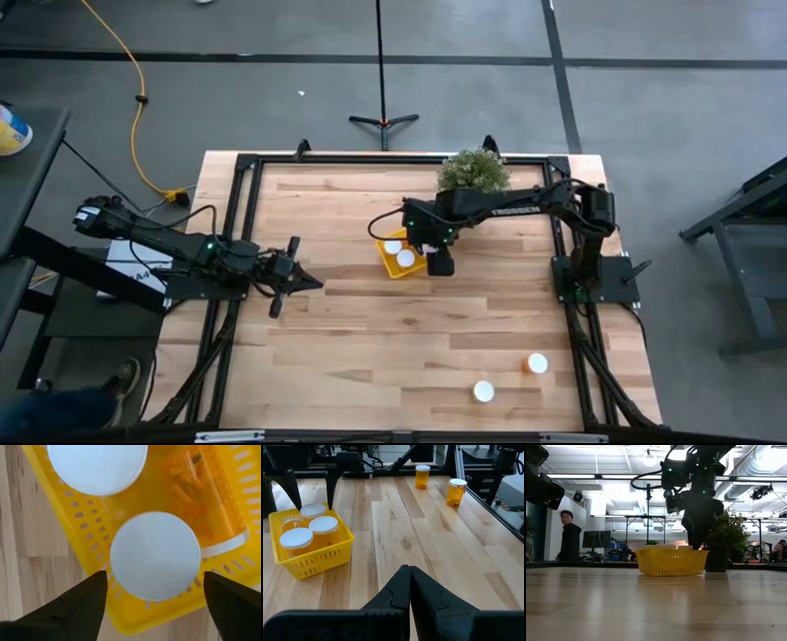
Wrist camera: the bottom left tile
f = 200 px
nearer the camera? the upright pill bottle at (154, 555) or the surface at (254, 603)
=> surface at (254, 603)
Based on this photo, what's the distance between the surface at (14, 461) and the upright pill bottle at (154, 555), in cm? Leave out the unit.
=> 13.8
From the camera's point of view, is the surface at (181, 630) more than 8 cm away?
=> Yes
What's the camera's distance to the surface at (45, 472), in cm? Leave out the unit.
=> 10.2
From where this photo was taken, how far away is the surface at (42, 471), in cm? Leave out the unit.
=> 10.1
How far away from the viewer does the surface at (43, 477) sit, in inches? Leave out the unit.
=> 4.0
